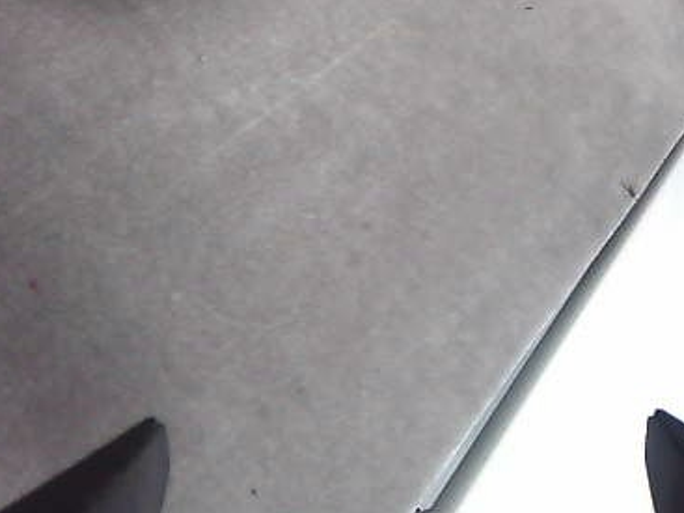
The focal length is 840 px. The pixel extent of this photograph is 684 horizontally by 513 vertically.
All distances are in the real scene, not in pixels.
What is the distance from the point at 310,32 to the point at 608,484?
0.742 feet

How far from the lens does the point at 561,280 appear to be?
0.372 m

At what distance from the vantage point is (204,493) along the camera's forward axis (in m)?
0.278

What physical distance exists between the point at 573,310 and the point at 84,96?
219 mm

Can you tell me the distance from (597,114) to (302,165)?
0.172 m

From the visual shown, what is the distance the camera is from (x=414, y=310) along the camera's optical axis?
1.098 feet

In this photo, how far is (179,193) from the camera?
30.9 centimetres

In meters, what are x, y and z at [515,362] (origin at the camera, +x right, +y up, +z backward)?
(0.071, -0.044, -0.346)

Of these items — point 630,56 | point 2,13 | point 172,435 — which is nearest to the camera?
point 172,435

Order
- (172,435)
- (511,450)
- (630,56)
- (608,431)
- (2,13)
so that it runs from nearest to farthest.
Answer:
(172,435) → (2,13) → (511,450) → (608,431) → (630,56)

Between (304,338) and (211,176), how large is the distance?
69mm

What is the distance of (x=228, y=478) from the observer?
0.283 m

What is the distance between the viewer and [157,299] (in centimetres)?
29.3

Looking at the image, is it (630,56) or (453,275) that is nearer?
(453,275)

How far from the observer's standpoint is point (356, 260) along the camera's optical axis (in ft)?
1.086

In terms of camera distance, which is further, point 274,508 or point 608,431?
point 608,431

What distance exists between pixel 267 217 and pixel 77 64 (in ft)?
0.281

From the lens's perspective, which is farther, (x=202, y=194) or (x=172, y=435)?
(x=202, y=194)

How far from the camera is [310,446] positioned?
0.298 metres

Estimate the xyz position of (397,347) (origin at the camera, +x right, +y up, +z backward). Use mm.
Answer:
(22, -35, -326)

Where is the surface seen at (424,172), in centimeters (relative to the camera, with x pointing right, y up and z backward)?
(3.5, 3.6, -36.0)

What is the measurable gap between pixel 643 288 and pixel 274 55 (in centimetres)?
20.1

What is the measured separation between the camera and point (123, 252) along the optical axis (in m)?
0.293
